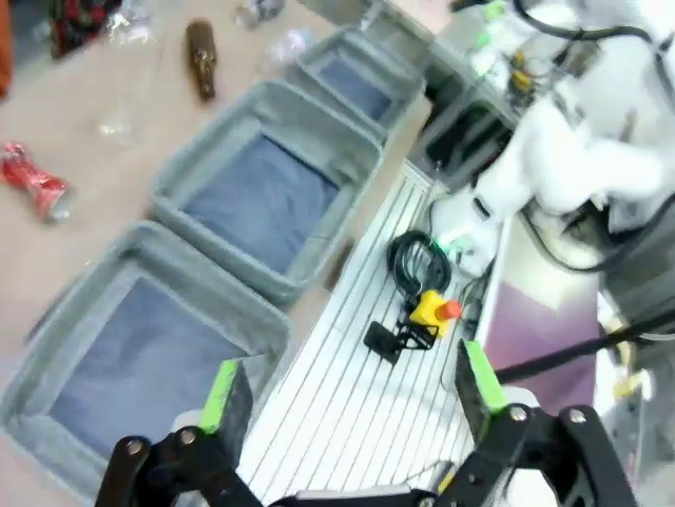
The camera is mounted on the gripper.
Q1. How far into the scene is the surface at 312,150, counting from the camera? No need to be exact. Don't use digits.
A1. six hundred eight millimetres

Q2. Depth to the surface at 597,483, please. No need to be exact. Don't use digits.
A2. sixty-three millimetres

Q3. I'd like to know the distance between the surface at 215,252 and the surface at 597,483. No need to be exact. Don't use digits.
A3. three hundred ninety-nine millimetres

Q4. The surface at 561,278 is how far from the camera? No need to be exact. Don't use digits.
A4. one thousand sixty-four millimetres

